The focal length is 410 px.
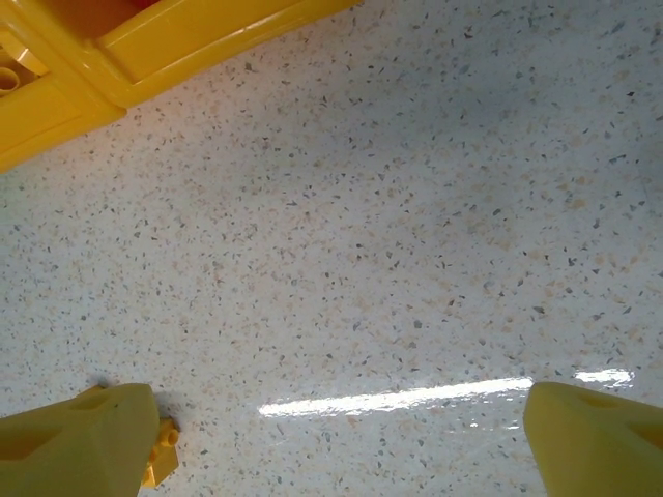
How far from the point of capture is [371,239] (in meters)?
0.185

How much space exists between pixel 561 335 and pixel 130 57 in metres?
0.210

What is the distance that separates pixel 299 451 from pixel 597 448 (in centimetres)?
17.2

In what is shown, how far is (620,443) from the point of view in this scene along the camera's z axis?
0.064m

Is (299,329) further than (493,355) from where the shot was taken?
Yes

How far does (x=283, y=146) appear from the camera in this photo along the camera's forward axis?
192 millimetres

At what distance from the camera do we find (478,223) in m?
0.169

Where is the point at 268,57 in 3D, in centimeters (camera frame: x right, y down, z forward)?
(-3.0, -9.1, 18.9)

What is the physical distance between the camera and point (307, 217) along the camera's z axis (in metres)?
0.193

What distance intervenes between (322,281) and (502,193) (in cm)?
8.9

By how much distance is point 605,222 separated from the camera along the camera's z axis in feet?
0.506

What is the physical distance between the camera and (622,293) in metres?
0.156

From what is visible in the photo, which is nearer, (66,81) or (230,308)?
(66,81)

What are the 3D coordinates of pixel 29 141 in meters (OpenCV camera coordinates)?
(-0.150, -0.055, 0.198)

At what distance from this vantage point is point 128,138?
220 mm

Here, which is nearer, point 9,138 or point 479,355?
point 479,355

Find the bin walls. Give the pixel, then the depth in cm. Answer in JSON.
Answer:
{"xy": [155, 52], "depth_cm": 16.2}

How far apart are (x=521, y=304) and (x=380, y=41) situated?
12.6 centimetres

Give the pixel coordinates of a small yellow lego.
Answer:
(161, 450)
